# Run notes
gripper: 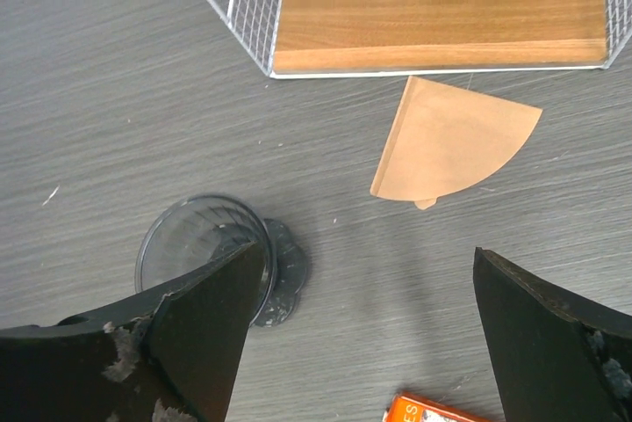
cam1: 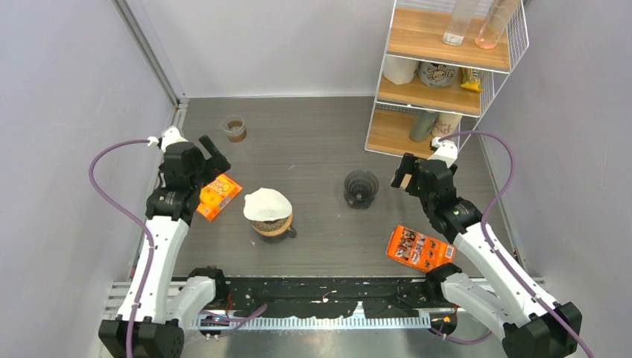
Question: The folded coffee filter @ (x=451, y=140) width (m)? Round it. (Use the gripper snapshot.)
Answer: 0.10 metres

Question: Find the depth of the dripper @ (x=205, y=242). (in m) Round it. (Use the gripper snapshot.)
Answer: 0.30 metres

